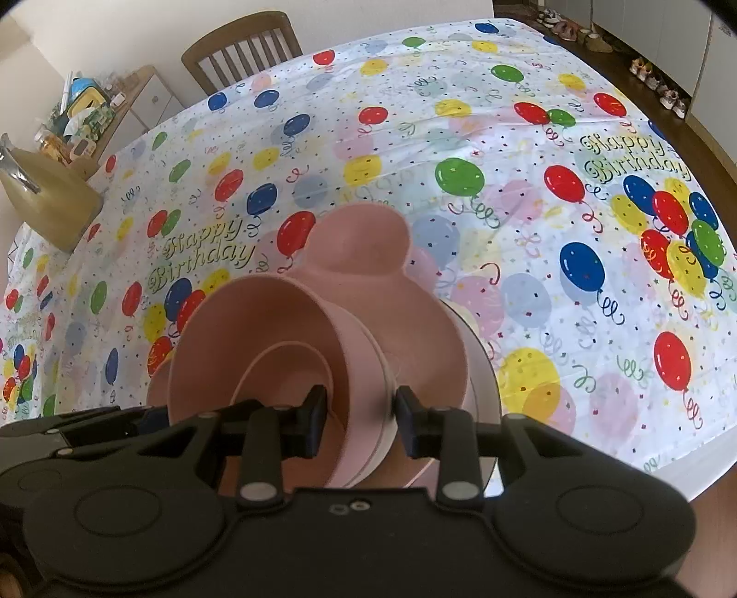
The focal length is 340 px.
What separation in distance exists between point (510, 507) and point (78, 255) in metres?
0.697

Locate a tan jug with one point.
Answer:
(51,198)

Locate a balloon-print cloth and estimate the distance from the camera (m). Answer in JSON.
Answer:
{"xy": [530, 193], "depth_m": 0.276}

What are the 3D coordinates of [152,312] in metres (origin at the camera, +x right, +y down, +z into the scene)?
(-0.244, -0.001, 0.348)

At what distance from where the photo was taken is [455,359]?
0.634ft

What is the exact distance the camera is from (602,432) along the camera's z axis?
0.617 feet

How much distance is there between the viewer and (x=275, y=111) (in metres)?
0.444

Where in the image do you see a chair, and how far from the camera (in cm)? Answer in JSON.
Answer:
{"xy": [240, 51], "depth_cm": 92.1}

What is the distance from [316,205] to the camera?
1.105ft

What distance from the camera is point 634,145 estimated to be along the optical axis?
26.2 centimetres

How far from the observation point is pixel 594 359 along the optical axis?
0.210 meters

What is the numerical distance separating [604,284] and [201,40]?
135.4cm

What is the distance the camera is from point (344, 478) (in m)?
0.114

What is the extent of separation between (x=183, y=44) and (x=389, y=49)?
3.247ft

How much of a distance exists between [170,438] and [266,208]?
0.322m

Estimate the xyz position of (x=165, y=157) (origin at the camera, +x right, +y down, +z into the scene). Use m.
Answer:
(-0.351, -0.280, 0.494)

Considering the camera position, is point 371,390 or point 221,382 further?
point 221,382

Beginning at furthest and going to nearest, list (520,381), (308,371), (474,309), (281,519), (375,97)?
(375,97)
(474,309)
(520,381)
(308,371)
(281,519)

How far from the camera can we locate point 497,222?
0.275m

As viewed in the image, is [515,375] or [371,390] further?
[515,375]
